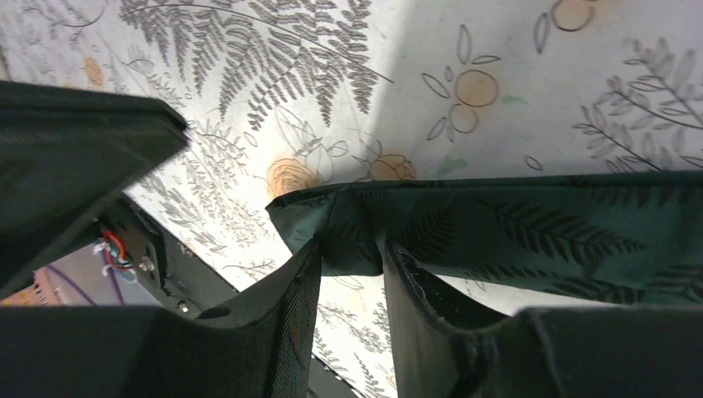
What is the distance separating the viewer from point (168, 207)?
0.852 ft

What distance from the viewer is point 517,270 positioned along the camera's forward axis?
116 mm

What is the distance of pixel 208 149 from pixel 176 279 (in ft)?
0.544

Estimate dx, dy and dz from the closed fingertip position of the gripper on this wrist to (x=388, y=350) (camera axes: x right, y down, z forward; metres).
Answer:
(0.019, 0.060, 0.040)

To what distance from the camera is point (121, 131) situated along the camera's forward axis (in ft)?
0.303

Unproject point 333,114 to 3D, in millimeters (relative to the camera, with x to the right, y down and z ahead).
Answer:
(-8, -35, 141)

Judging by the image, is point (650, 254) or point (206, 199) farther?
point (206, 199)

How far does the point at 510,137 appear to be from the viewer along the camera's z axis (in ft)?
0.356

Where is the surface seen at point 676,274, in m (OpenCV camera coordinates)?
(0.084, 0.018, 0.092)

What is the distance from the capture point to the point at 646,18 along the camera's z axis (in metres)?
0.081

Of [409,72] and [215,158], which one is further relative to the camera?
[215,158]

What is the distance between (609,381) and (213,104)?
7.37 inches

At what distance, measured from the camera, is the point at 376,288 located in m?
0.173

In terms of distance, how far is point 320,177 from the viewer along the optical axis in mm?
160

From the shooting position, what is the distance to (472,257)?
0.123 m

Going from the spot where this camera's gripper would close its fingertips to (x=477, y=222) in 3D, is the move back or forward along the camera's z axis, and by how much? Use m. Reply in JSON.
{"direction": "back", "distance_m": 0.033}

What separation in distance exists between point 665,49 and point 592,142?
25mm

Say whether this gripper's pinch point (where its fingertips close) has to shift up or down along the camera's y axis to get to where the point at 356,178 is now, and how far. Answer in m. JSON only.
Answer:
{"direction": "up", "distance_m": 0.028}

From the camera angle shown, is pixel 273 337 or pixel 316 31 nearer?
pixel 273 337

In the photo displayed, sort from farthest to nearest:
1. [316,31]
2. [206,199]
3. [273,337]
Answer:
1. [206,199]
2. [316,31]
3. [273,337]

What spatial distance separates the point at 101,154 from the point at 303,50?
0.078m

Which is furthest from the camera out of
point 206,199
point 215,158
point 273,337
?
point 206,199

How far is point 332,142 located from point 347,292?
8.2 cm

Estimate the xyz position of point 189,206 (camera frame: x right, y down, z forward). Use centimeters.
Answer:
(-11.1, 0.2, 24.0)

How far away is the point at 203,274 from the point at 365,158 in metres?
0.195

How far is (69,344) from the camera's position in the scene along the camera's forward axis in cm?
3.2

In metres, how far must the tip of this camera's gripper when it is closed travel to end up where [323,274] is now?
0.022
